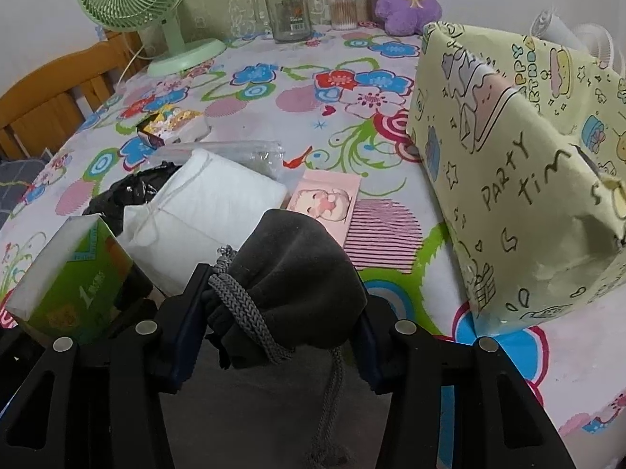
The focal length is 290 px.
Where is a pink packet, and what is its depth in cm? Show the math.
Pixel: (326, 196)
Edge pixels: (293, 193), (352, 211)
Size in pixels = √((352 - 293)² + (211 - 193)²) = 62 px
Actual size ≈ 3.8 cm
Depth = focal length · actual size / size in pixels = 290 · 3.8 / 62 = 17.8 cm
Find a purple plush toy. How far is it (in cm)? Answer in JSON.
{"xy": [407, 4], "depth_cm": 39.7}
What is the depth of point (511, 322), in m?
0.08
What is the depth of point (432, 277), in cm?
13.3
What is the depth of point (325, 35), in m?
0.49
